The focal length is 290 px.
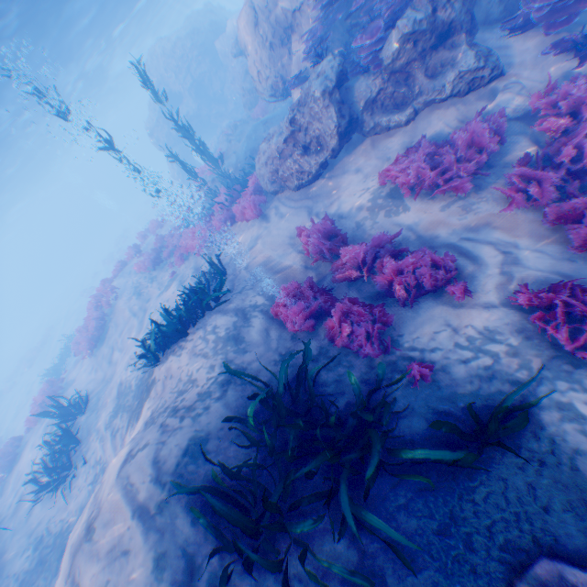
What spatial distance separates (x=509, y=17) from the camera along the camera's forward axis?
23.8 ft

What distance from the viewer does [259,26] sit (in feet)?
38.0

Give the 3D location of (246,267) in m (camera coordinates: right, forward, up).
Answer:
(-1.39, 8.65, 0.77)

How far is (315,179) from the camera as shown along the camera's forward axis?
9.55 meters

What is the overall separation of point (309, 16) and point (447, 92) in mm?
6216

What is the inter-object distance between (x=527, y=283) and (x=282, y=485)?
439 centimetres

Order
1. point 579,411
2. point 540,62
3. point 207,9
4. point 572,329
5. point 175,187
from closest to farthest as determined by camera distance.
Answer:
point 579,411, point 572,329, point 540,62, point 207,9, point 175,187

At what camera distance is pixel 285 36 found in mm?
11633

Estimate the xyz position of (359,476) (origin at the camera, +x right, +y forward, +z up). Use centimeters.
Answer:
(82, 363, -226)

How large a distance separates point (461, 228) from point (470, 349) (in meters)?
2.66

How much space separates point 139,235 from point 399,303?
20.6 metres

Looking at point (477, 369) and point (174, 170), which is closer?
point (477, 369)

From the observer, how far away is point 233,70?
22.3 metres

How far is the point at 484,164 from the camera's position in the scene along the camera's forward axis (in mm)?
6203

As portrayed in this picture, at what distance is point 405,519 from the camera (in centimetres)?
317

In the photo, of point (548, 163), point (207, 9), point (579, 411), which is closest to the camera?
point (579, 411)

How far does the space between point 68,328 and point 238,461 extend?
35847 millimetres

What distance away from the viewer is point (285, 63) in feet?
39.4

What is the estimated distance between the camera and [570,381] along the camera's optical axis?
3.39 meters

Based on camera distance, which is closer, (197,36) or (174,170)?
(197,36)

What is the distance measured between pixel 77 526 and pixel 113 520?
1.24 metres

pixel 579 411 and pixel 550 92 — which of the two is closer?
pixel 579 411

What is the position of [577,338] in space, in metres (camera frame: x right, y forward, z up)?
(3.36, 3.47, -0.54)
